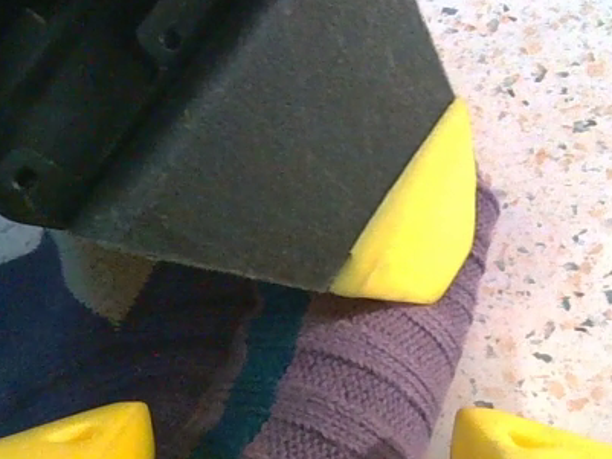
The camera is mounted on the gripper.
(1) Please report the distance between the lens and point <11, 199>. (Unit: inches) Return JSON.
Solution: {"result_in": 2.8}
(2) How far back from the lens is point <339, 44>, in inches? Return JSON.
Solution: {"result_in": 3.1}
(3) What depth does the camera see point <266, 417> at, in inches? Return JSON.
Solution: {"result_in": 3.7}
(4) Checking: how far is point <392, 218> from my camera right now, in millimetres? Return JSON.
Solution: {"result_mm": 91}
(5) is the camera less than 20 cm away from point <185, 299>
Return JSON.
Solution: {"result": true}
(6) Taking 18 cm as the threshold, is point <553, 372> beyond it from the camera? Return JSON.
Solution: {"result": false}
